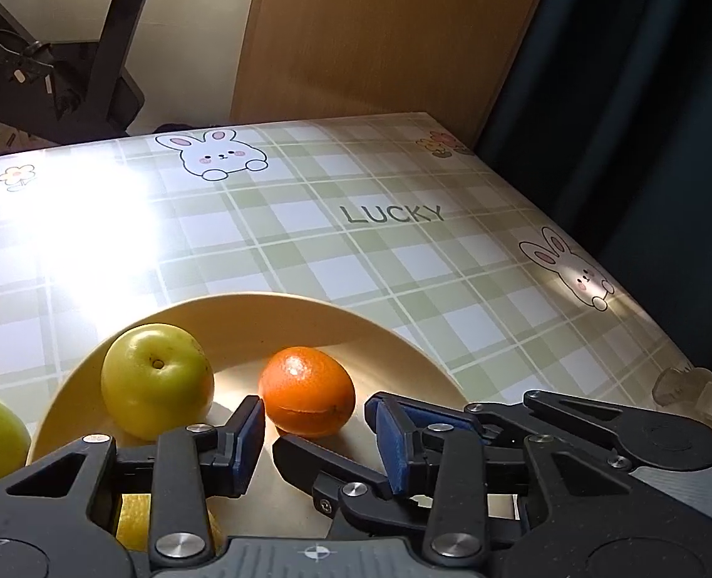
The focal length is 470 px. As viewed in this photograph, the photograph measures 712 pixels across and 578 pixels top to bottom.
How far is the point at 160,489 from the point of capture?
0.072m

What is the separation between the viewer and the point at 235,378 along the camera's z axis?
20.9 cm

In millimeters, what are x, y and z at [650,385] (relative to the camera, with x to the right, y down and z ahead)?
(226, 71, 301)

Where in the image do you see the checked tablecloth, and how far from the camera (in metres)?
(265, 231), 0.294 metres

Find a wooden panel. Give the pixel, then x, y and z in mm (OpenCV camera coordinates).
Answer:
(391,0), at (44, -313, 439)

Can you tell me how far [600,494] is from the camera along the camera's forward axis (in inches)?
2.94

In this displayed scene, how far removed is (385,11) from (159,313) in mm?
423

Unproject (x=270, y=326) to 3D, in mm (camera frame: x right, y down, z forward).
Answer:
(-40, 18, 220)

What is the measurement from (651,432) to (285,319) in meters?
0.168

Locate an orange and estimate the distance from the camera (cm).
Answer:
(307, 391), 15.9 cm

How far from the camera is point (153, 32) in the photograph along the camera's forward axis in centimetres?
95.6

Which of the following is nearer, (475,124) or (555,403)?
(555,403)

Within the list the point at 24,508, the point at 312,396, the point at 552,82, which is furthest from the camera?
the point at 552,82

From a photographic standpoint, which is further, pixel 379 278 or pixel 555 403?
pixel 379 278

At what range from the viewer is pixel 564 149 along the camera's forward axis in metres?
0.494

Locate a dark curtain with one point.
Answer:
[704,62]

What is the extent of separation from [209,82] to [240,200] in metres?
1.047

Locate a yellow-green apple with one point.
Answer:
(157, 381)

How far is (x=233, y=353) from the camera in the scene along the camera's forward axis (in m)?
0.214

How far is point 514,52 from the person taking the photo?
19.08 inches

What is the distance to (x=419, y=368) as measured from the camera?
8.65 inches

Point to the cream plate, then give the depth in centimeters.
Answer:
(391, 350), 22.4 centimeters

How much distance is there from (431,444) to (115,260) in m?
0.210
